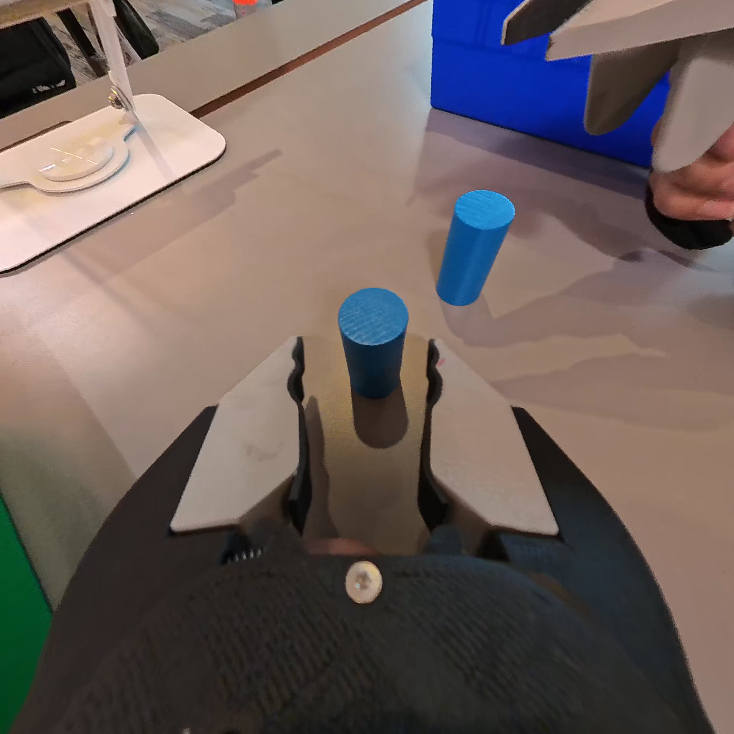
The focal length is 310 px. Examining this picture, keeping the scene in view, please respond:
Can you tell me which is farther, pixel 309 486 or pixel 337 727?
pixel 309 486

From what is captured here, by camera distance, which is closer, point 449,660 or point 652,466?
point 449,660

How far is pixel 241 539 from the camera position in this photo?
0.206ft

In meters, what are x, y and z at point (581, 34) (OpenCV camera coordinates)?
(0.059, -0.092, 0.085)

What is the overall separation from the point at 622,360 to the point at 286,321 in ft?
0.673

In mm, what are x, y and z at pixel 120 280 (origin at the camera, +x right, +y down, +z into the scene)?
(-179, -63, 224)

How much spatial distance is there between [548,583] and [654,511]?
0.142 meters

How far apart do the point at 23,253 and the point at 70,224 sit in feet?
0.126

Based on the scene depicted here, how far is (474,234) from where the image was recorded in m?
0.152

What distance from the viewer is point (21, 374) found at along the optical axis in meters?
0.193

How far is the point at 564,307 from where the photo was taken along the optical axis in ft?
0.650

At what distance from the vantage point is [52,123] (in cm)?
32.6

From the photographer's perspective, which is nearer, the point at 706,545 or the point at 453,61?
the point at 706,545

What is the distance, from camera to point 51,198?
0.264 metres

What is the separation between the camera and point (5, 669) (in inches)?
4.14

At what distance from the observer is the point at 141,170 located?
0.277 meters

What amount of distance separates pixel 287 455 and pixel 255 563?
27mm
